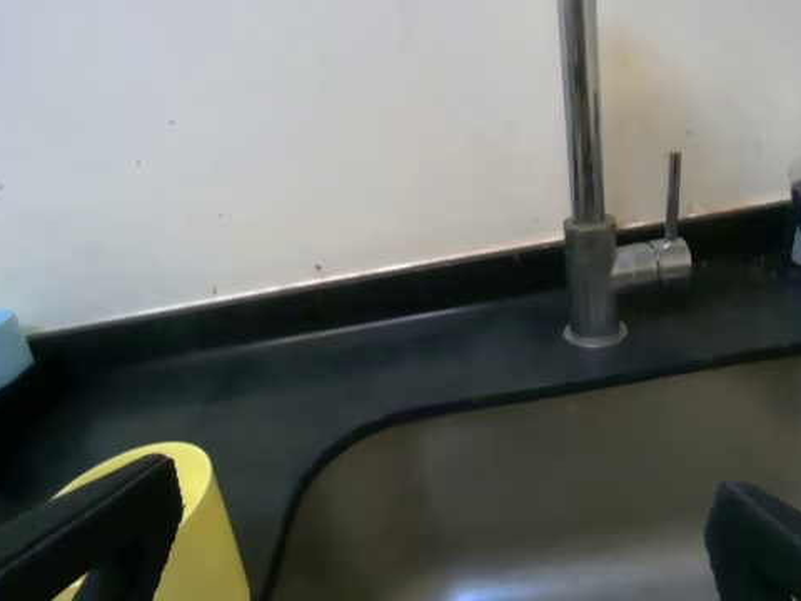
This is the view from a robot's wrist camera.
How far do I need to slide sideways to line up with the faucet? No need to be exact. right 11 cm
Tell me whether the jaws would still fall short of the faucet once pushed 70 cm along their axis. no
